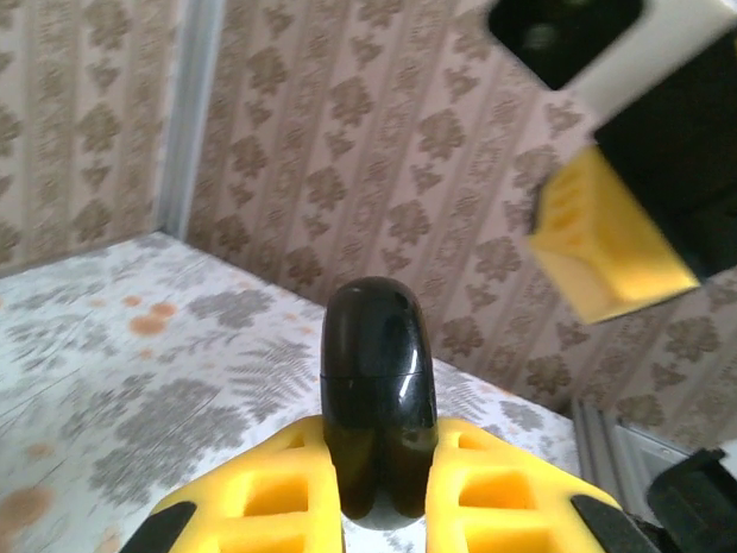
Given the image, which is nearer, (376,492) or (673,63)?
(376,492)

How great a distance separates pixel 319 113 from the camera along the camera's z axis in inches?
27.27

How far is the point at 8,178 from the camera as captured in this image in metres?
0.540

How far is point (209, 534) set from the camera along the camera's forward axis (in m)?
0.055

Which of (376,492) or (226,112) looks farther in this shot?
(226,112)

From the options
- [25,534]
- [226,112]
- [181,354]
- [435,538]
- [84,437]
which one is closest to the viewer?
[435,538]

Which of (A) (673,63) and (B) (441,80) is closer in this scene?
(A) (673,63)

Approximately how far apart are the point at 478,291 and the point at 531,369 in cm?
14.6

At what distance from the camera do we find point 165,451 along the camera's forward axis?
400mm

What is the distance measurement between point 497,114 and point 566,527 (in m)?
0.631

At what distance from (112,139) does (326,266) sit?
361mm

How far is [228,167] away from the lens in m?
0.767

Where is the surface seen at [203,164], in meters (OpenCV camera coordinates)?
(-0.277, -0.188, 0.782)

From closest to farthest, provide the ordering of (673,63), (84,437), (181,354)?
(673,63)
(84,437)
(181,354)

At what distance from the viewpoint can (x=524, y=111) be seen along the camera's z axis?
0.606 m

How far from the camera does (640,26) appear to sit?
0.147 m

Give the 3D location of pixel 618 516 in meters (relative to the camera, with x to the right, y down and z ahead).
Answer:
(0.031, 0.030, 0.057)

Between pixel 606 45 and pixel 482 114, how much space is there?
1.623ft

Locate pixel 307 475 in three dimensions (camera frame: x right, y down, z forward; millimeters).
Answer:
(-9, 29, 67)

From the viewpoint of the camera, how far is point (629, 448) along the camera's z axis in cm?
62.0

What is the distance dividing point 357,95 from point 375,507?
0.662 meters

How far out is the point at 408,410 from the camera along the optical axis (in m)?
0.073

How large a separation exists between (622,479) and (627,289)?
566mm
